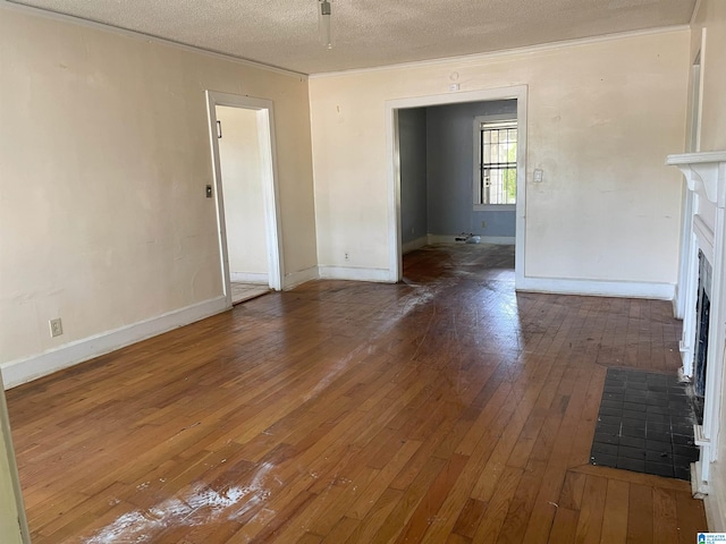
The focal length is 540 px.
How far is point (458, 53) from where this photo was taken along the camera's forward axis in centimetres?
560

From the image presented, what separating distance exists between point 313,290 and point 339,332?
1.78 meters

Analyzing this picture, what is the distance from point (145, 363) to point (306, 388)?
139 cm

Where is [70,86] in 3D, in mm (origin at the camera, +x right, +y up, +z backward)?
(-2114, 1343, -3914)

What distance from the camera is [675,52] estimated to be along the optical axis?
487 centimetres

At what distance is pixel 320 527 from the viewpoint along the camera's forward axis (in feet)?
6.79

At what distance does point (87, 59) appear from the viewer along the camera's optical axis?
4.03 metres

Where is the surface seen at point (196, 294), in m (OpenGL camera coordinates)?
(-1.58, -0.21, -5.13)

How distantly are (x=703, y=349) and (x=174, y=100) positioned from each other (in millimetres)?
4389

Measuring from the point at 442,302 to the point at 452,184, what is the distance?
15.5ft

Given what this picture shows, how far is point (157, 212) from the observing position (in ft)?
15.3

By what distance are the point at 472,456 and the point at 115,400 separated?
2.21 metres

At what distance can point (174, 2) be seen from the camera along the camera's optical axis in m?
3.64

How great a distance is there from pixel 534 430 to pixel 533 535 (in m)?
0.85

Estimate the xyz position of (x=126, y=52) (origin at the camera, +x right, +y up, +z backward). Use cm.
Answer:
(-189, 175, -432)

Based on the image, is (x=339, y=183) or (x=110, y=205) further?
(x=339, y=183)

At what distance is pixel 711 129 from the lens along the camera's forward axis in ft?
9.89

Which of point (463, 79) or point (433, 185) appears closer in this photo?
point (463, 79)

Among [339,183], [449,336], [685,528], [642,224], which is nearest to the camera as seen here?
[685,528]

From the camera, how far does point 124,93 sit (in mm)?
4312

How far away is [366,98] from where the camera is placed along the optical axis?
636cm

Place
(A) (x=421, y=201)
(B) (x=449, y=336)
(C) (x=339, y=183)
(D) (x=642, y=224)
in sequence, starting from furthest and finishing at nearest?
(A) (x=421, y=201) > (C) (x=339, y=183) > (D) (x=642, y=224) > (B) (x=449, y=336)

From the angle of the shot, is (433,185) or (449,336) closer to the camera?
(449,336)
